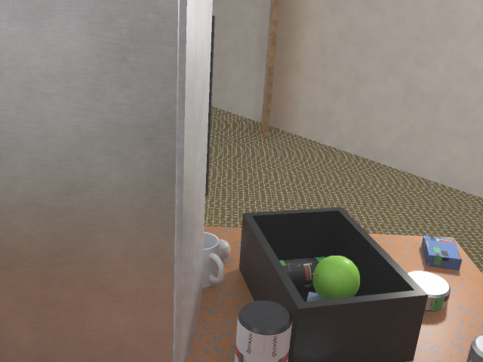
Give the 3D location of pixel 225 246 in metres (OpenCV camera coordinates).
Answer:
(-0.032, 0.128, 1.052)

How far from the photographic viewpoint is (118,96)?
21.92 inches

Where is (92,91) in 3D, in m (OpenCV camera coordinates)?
(-0.154, -0.092, 0.556)

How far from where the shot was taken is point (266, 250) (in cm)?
87.4

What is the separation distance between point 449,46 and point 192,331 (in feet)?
9.185

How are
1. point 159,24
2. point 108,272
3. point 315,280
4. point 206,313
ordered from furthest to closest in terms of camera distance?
point 206,313 > point 315,280 > point 108,272 > point 159,24

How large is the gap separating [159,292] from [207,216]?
2075mm

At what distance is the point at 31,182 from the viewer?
60.0 cm

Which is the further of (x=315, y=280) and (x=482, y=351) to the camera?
(x=315, y=280)

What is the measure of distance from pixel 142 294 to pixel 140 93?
0.246 meters

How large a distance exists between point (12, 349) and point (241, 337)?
296 millimetres

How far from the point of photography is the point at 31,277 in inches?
25.51

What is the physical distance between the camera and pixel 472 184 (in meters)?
3.189

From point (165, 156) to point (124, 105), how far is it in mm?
68

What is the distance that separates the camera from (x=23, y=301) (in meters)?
0.662

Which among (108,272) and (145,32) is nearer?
(145,32)

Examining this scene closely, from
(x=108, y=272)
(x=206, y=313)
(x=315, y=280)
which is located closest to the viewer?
(x=108, y=272)

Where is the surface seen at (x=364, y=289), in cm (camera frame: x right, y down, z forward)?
(21.5, 19.1, 94.3)

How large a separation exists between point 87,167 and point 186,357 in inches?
13.43

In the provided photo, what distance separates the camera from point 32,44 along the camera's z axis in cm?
54.2

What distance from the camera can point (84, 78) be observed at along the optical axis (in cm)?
55.2

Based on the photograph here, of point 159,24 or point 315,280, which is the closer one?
point 159,24

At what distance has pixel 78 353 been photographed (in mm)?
687
